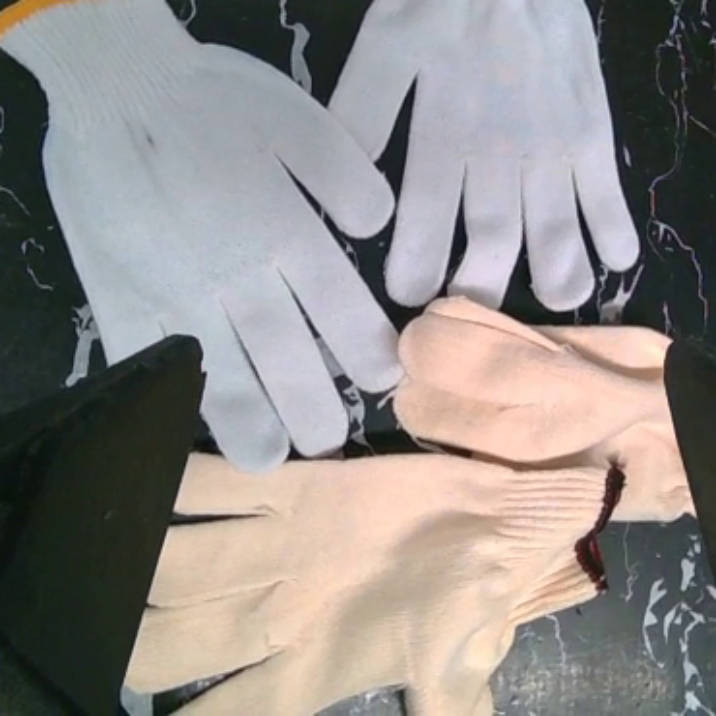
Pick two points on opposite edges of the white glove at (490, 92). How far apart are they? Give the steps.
True span ~ 12.9 cm
Opposite edges: (345, 123), (601, 69)
Apparent span = sqrt((601 - 345)**2 + (123 - 69)**2) = 262 px
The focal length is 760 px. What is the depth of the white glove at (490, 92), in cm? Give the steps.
Distance = focal length * true span / apparent span = 760 * 12.9 / 262 = 37.4 cm
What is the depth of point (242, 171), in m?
0.330
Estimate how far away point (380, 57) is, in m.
0.348
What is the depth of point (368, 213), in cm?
34.5
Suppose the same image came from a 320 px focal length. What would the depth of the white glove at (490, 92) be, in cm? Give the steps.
Distance = focal length * true span / apparent span = 320 * 12.9 / 262 = 15.8 cm
